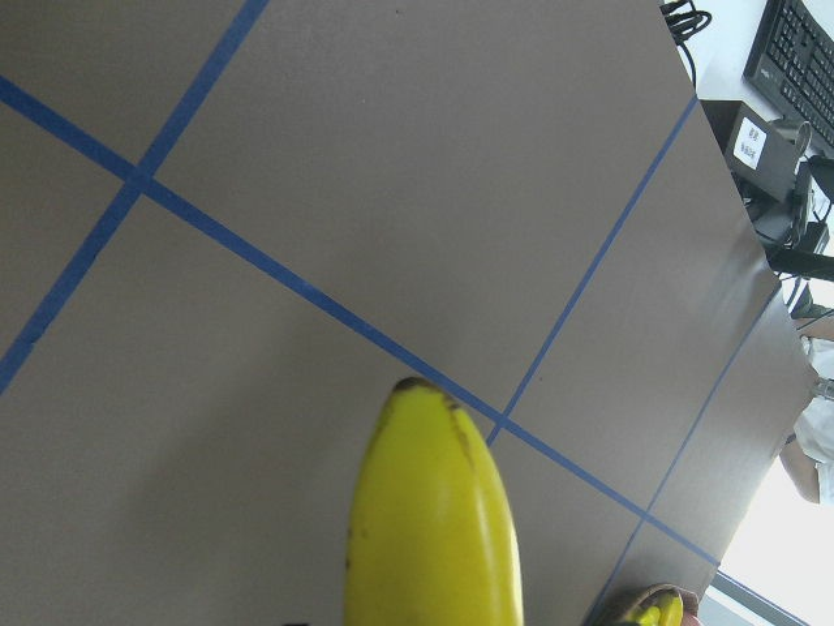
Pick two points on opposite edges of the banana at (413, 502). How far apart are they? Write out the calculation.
True size ≈ 3.2 cm
Endpoints: (353, 502), (506, 502)
Size in the image = 506 - 353 = 153 px
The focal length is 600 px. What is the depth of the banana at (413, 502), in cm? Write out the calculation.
Distance = focal length · true size / size in the image = 600 · 3.2 / 153 = 12.5 cm
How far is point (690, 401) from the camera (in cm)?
84.2
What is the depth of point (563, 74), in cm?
50.9
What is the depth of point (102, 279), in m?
0.335
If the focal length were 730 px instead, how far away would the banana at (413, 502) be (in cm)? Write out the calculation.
Distance = focal length · true size / size in the image = 730 · 3.2 / 153 = 15.3 cm
